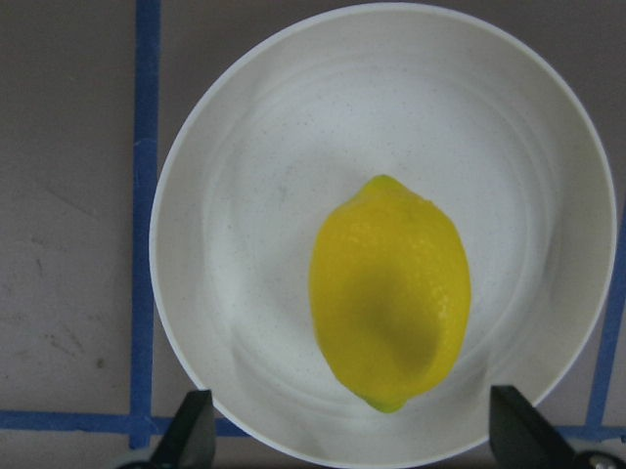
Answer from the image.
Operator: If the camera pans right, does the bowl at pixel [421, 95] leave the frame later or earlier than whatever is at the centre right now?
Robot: later
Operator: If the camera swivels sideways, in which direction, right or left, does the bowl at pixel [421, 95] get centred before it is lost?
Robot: right
